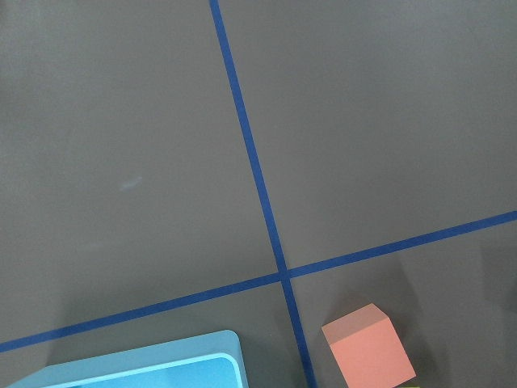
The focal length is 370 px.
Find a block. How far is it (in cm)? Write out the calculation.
Pixel: (368, 352)
Endpoints: (338, 366), (398, 337)
Span in pixels = √((398 − 338)² + (366 − 337)²) = 67 px
Physical span ≈ 6.2 cm
Distance from the camera = focal length × physical span / span in pixels = 370 × 6.2 / 67 = 34.2 cm
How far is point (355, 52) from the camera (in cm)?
42.8
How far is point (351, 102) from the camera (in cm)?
42.6
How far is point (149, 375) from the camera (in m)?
0.415
